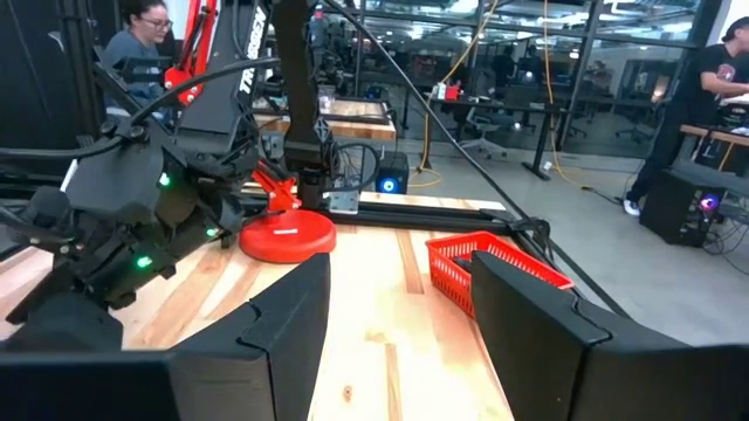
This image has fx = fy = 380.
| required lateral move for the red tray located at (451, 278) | Right. |
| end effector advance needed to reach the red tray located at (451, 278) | 31.3 cm. |
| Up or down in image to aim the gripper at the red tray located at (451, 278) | Down. |
